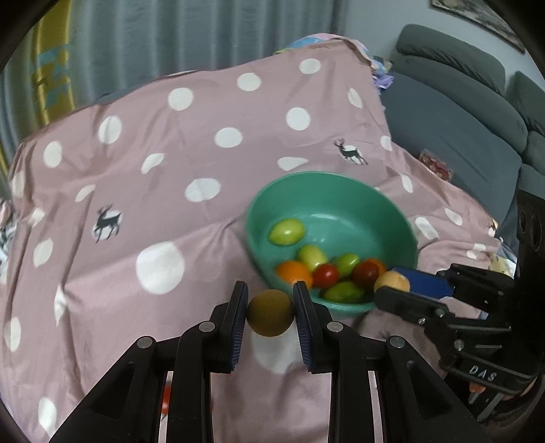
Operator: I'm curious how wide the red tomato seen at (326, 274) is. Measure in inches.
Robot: From the image, the width of the red tomato seen at (326, 274) is estimated at 1.2 inches.
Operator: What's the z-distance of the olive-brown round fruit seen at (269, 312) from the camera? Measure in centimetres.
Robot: From where the picture was taken, the olive-brown round fruit seen at (269, 312) is about 10.2 centimetres away.
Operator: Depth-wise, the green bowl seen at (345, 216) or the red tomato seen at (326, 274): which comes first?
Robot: Of the two, the green bowl seen at (345, 216) and the red tomato seen at (326, 274), the one nearest the camera is the red tomato.
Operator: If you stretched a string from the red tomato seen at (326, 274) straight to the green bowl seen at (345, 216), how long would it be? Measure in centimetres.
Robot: Going straight from the red tomato seen at (326, 274) to the green bowl seen at (345, 216) covers 13.4 centimetres.
